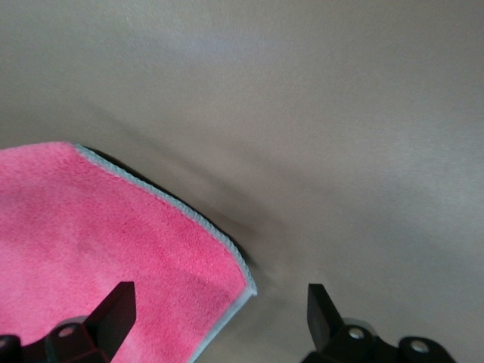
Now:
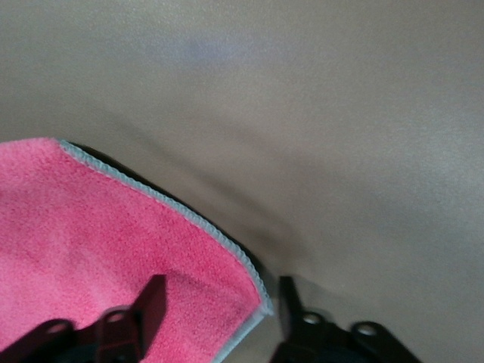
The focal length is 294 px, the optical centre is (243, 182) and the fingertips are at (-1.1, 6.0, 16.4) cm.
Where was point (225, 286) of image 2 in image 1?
[215, 273]
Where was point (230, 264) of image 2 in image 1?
[220, 253]
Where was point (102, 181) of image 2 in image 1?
[111, 180]
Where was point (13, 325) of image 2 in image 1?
[23, 309]
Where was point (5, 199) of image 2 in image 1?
[23, 195]
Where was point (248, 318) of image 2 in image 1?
[235, 300]
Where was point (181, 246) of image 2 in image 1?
[178, 237]
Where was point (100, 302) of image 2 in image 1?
[104, 288]
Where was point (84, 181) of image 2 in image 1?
[95, 180]
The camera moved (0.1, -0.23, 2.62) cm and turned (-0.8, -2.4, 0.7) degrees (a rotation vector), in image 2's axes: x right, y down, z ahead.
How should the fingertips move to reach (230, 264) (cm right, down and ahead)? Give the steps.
In image 1: (220, 253)
Lens distortion: small
Without the rotation = (220, 253) rotated by (0.8, 2.4, -0.7) degrees = (233, 249)
Parallax in y = 249 - 264 = -15 px
Pixels from centre = 249 - 182 = 67 px
Depth = (focal length × move down - pixels from centre × move ahead) / parallax = (294 × (-0.23) - 67 × 2.62) / (-15) = (-67.62 - 175.54) / (-15) = -243.16 / (-15) = 16.2 cm
Right of the camera = (x - centre x) × depth / focal length = (230 - 243) × 16.2 / 294 = -0.7 cm
Down from the camera = (y - centre y) × depth / focal length = (264 - 182) × 16.2 / 294 = 4.5 cm
From the fingertips = (right, down, depth) - fingertips = (-0.7, 4.5, 16.2) - (-1.1, 6.0, 16.4) = (0.4, -1.5, -0.2) cm
Would closing now pinch that exact spot? maybe
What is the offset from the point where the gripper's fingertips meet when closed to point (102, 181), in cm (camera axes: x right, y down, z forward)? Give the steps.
In image 1: (111, 180)
Lens distortion: small
Without the rotation = (111, 180) rotated by (0.8, 2.4, -0.7) degrees = (125, 177)
Parallax in x = 125 - 102 = 23 px
Pixels from centre = 125 - 243 = -118 px
Depth = (focal length × move right - pixels from centre × move ahead) / parallax = (294 × 0.1 - (-118) × 2.62) / 23 = (29.4 - (-309.16)) / 23 = 338.56 / 23 = 14.7 cm
Right of the camera = (x - centre x) × depth / focal length = (102 - 243) × 14.7 / 294 = -7.0 cm
Down from the camera = (y - centre y) × depth / focal length = (181 - 182) × 14.7 / 294 = 0.0 cm
From the fingertips = (right, down, depth) - fingertips = (-7.0, 0.0, 14.7) - (-1.1, 6.0, 16.4) = (-5.9, -6.0, -1.7) cm
Would closing now pinch that exact spot? no
